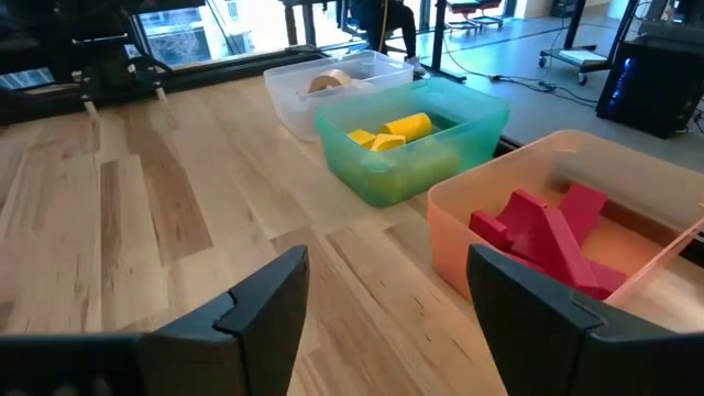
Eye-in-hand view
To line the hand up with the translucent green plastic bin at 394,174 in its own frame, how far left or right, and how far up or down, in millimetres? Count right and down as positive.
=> (21, 37)
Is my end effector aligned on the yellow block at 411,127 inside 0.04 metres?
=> No.
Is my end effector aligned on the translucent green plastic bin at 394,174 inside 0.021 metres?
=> No.
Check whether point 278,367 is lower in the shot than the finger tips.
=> Yes.
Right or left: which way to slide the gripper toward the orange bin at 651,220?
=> right
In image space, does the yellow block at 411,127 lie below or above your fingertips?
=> Above.
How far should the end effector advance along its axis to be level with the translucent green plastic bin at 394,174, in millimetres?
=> 218
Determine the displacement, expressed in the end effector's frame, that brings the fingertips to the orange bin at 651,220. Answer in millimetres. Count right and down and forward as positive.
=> (233, 64, 175)
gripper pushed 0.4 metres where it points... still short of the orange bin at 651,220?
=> No.
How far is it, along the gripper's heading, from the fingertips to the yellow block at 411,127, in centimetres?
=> 34.0
